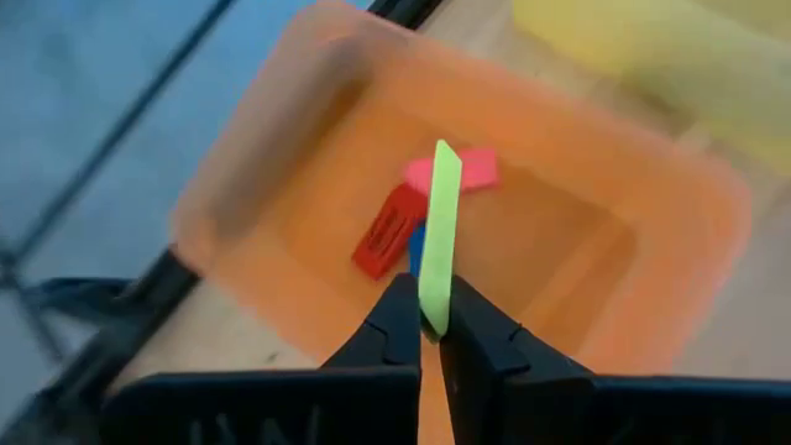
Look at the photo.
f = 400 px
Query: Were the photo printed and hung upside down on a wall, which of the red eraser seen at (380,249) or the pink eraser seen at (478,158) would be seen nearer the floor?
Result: The pink eraser
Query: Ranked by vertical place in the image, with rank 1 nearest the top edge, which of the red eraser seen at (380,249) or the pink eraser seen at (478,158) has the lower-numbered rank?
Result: The pink eraser
